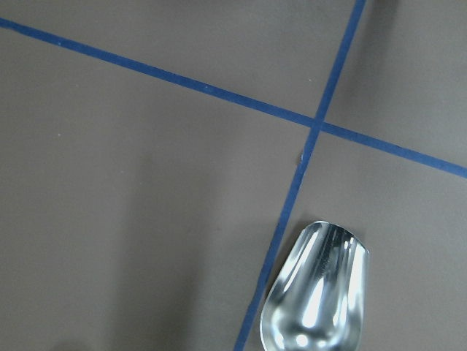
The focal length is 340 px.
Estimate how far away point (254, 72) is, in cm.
35.3
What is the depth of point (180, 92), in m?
0.356
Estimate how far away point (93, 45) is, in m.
0.358
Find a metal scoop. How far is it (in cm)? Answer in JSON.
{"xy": [311, 312], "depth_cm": 33.5}
